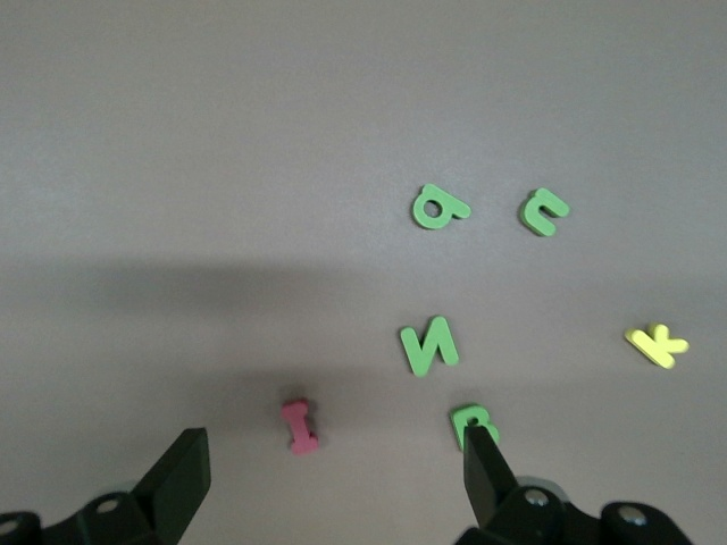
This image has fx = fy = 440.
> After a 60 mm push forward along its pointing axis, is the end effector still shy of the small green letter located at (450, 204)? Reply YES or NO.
YES
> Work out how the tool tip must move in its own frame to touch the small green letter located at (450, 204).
62 mm right, then 89 mm up, then 110 mm forward
